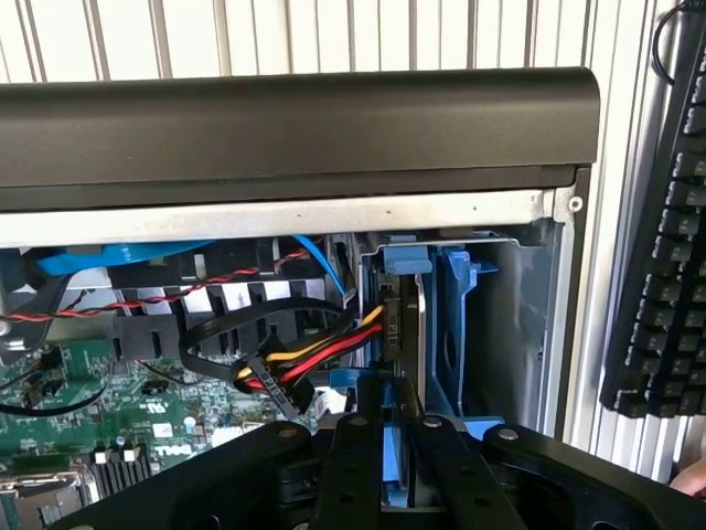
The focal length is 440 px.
Q: How far away does the blue-framed disk at column 410, row 345 sit from the point where this was shot? (in mm)
A: 172 mm.
Q: How far from the camera would you say point column 166, row 329 is? (in mm)
A: 226 mm.
Q: Please identify which of point column 192, row 218 and point column 264, row 278 is nearest the camera.
A: Point column 192, row 218.
Q: What depth would a depth sensor at the camera report for point column 311, row 144? (in mm)
A: 131 mm.
Q: So how far away from us is point column 234, row 188 in this picture? (in mm)
A: 135 mm.
Q: How far is point column 222, row 178 from me, looking through this camera? (in mm)
A: 133 mm.
